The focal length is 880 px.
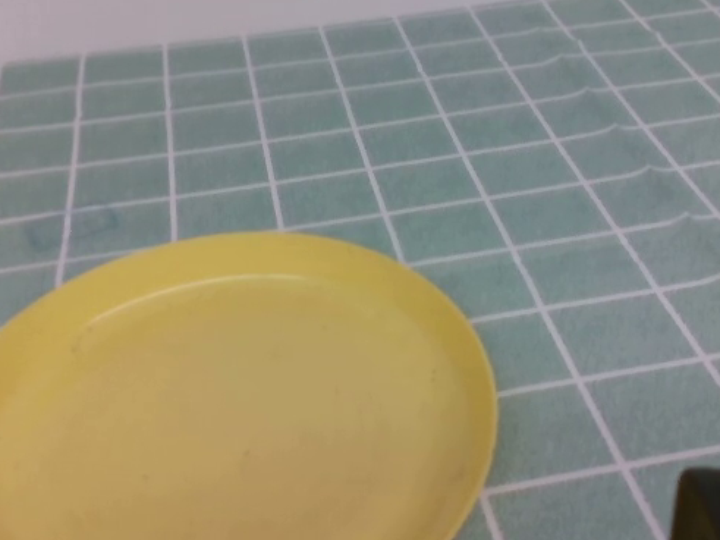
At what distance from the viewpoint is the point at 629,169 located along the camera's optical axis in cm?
46.9

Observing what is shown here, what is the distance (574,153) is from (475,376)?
194 millimetres

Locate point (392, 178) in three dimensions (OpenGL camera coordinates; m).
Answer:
(0.017, 0.049, -0.470)

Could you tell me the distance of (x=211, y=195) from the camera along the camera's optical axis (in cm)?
46.6

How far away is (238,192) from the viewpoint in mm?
467

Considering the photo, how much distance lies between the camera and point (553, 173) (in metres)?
0.469

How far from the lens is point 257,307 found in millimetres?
384

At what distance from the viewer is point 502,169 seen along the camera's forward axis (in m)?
0.472

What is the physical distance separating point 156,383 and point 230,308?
1.89 inches

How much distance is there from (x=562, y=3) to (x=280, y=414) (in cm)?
41.2

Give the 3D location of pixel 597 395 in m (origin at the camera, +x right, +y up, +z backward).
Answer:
(0.094, -0.050, -0.349)

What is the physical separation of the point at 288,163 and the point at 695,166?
0.218 meters

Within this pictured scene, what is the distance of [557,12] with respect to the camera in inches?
24.23

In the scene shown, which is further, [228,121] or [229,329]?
[228,121]

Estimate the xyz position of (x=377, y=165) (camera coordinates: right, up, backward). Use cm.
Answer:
(1.0, 5.7, -48.0)

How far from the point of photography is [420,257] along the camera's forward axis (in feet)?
1.376

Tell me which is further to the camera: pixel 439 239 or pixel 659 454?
pixel 439 239

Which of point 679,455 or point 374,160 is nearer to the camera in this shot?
point 679,455

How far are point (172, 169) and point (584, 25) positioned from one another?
0.298 metres

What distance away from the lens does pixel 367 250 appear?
15.16 inches

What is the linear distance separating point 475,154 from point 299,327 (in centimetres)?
16.7
